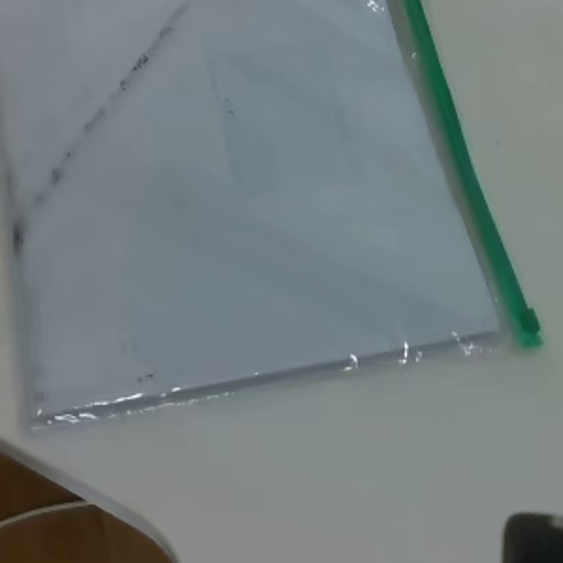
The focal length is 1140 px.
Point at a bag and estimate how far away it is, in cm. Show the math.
Position in the image: (225, 160)
Edge pixels: (0, 168), (450, 96)
Size in the image = √((450 − 0)² + (168 − 96)²) = 456 px
Physical size ≈ 23.8 cm
Depth = focal length × physical size / size in the image = 1140 × 23.8 / 456 = 59.5 cm
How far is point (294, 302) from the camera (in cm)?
54.7
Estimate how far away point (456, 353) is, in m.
0.538
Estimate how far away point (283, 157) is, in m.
0.593
